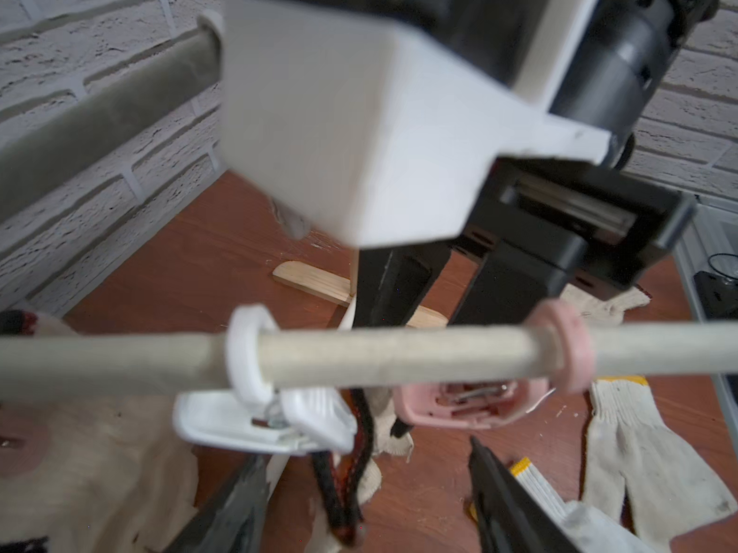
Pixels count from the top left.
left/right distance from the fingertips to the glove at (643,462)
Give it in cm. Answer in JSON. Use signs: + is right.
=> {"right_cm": 25}
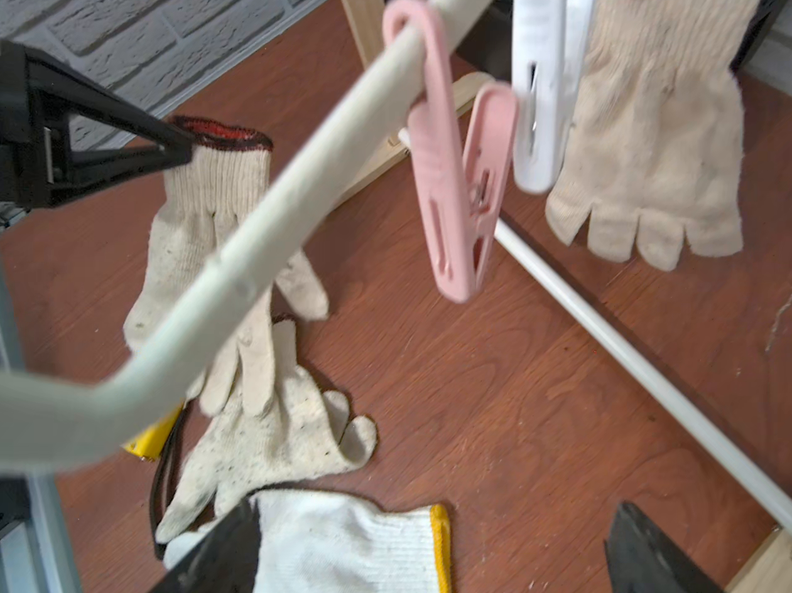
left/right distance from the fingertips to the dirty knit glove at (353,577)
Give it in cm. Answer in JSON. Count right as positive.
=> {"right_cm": -6}
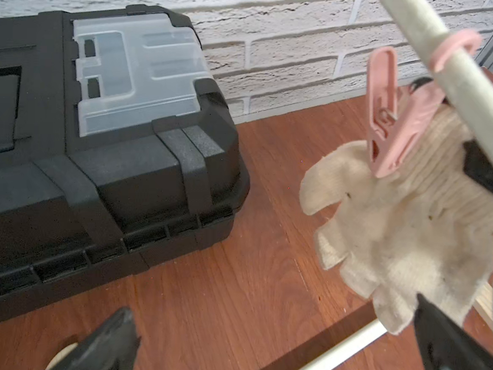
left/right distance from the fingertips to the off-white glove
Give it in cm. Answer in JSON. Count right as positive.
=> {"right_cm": 8}
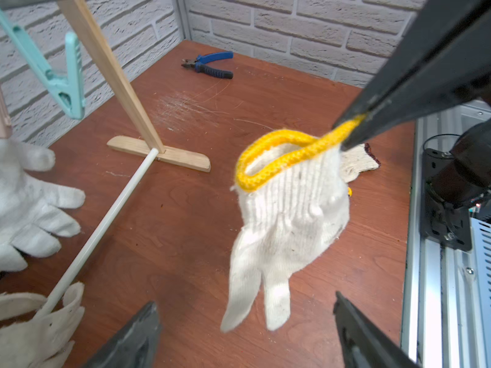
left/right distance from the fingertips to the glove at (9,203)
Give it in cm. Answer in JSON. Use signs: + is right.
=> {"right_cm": -28}
